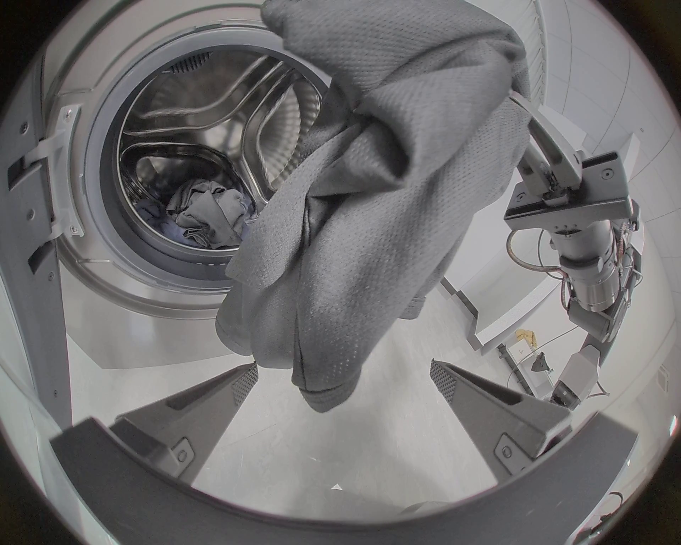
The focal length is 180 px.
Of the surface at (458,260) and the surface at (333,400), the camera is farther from the surface at (458,260).
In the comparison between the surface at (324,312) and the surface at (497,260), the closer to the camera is the surface at (324,312).
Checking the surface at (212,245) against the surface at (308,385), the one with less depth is the surface at (308,385).
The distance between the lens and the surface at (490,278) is 1.929 m.
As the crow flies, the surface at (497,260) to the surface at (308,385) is 2.642 m.
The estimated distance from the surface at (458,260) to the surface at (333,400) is 2.527 m.
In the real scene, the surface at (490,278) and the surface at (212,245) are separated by 2.697 m, point to point.
